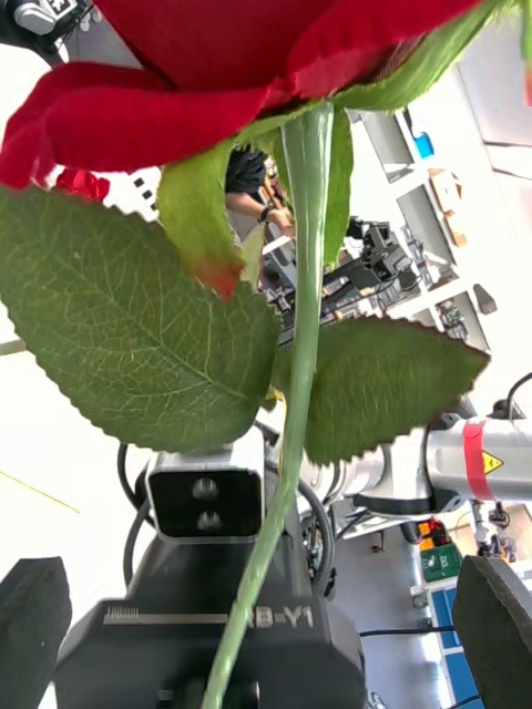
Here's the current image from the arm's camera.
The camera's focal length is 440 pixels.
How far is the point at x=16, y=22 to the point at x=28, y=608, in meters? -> 2.40
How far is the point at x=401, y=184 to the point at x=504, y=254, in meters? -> 1.31
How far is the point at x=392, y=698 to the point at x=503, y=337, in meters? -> 3.37
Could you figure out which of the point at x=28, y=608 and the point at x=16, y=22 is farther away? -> point at x=16, y=22
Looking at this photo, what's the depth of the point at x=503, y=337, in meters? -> 4.47
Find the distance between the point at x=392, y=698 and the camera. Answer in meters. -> 2.79
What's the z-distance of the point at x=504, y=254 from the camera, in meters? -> 4.52
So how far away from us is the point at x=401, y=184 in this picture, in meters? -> 4.45
